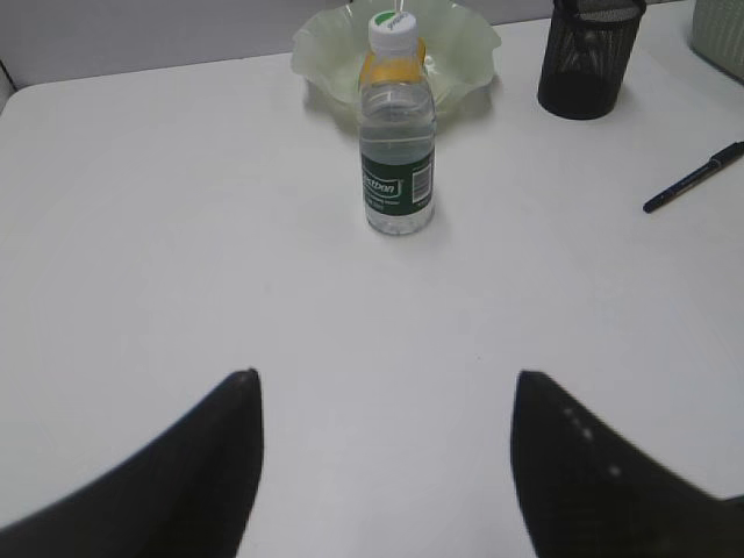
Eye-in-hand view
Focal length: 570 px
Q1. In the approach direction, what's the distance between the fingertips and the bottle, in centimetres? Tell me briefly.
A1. 30.7 centimeters.

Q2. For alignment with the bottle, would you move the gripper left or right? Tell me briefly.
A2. Right, no doubt.

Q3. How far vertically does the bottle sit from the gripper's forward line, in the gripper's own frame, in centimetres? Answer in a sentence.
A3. That's 1.7 centimeters up, gripper frame.

